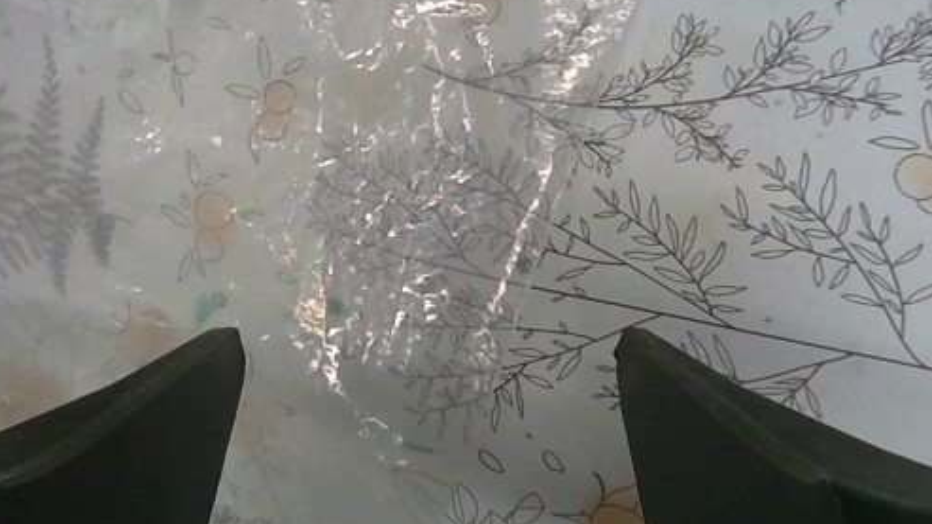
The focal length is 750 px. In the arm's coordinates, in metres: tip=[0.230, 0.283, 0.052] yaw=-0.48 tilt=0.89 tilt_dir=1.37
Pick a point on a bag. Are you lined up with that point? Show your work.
Bag: at (377, 150)
Spot straight below the gripper: (476, 326)
Error right in the picture ≈ -0.026 m
Error up in the picture ≈ 0.044 m
Picture right, in the arm's axes = (cos(yaw), sin(yaw)) = (cos(-0.48), sin(-0.48)) = (0.887, -0.462)
Picture up, in the arm's axes = (-sin(yaw), cos(yaw)) = (0.462, 0.887)
Move = error right · picture right + error up · picture up = -0.026 · (0.887, -0.462) + 0.044 · (0.462, 0.887) = (-0.003, 0.051) m
Target = tip + move = (0.230, 0.283) + (-0.003, 0.051) = (0.227, 0.334) m
Distance to move = √((-0.003)² + 0.051²) = 0.051 m
Lined up (within 0.02 m)? 0.051 ≥ 0.02, so no
